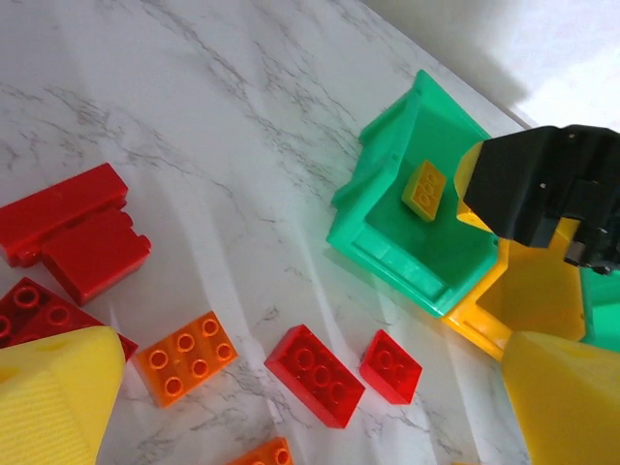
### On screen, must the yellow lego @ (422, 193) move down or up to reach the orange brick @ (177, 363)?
Down.

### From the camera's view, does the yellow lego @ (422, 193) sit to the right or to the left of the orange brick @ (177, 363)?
Right.

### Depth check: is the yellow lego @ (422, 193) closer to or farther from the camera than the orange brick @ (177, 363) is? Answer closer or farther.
Farther.

